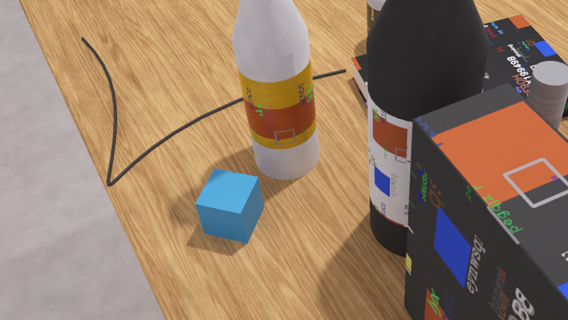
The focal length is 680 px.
The surface at x=57, y=133 and the cube at x=230, y=205 sit about 166.7 cm from each other.
The range from the camera to the cube at x=230, y=205 is 54.5 cm.
The front-to-back separation from the surface at x=534, y=235 back to the surface at x=333, y=62 is 40.7 cm.
